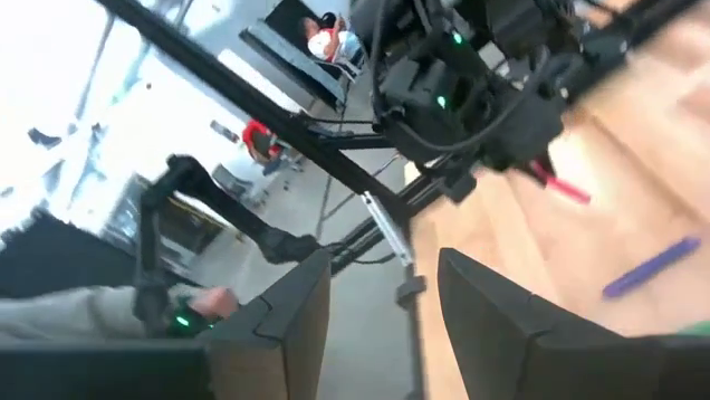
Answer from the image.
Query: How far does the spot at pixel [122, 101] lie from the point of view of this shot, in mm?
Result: 4618 mm.
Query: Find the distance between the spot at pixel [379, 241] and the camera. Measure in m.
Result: 0.769 m.
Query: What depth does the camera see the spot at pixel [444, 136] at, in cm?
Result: 29.4 cm.
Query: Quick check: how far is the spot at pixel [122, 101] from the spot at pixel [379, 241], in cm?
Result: 510.7 cm.
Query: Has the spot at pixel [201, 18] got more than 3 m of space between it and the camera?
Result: Yes.
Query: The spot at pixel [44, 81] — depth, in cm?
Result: 360.8 cm.
